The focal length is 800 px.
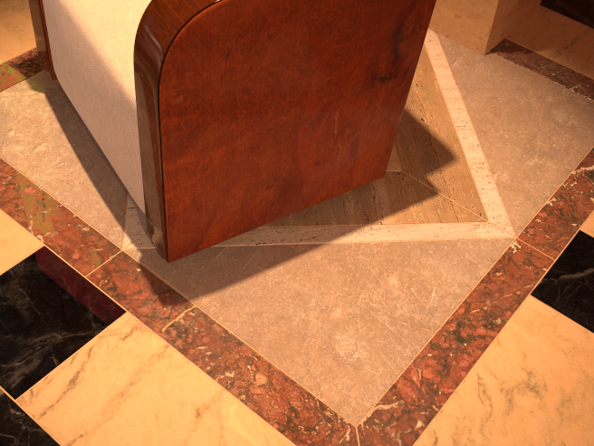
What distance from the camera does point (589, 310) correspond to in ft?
5.22

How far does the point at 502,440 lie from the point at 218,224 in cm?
64

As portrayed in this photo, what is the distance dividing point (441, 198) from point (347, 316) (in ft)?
1.31

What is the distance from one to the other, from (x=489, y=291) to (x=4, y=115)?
3.80 feet

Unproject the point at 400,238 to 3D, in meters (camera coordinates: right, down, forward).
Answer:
(0.22, 0.03, 1.69)

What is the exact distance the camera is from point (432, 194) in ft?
5.86

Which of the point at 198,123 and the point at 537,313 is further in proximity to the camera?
the point at 537,313

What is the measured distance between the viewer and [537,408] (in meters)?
1.44

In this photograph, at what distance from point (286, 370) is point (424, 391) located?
0.25 m

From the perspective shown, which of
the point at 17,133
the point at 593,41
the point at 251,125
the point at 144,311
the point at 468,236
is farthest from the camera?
the point at 593,41

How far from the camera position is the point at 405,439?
138cm

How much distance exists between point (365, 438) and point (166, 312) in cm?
43

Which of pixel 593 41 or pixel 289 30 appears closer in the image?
pixel 289 30

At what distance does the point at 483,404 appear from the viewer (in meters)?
1.43

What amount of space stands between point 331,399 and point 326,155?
467mm

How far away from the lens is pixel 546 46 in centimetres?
223

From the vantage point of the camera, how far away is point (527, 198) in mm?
1798

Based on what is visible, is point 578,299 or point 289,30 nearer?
point 289,30

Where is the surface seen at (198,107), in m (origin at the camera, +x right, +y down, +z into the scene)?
(-0.16, -0.19, 1.31)

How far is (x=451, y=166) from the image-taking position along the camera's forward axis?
185cm

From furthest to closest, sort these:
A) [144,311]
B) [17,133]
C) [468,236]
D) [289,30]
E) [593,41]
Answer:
[593,41], [17,133], [468,236], [144,311], [289,30]

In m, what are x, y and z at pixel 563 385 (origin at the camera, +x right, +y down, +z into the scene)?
(0.48, 0.29, 1.47)

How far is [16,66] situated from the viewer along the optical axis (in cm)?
200
